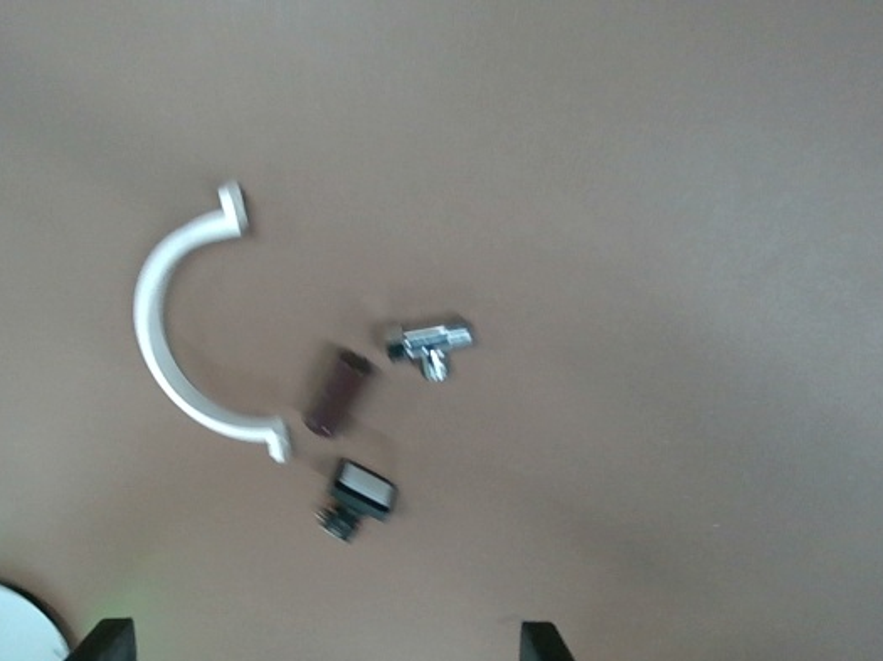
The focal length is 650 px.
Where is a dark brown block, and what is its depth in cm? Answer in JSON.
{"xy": [333, 387], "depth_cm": 46.5}
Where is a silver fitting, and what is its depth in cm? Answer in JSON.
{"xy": [431, 345], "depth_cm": 45.0}
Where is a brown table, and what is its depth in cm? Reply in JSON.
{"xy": [666, 202], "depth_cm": 41.1}
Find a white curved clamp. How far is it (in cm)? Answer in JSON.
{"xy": [148, 315], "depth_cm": 46.7}
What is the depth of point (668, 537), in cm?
50.9
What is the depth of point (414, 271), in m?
0.449
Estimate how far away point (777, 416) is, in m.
0.458
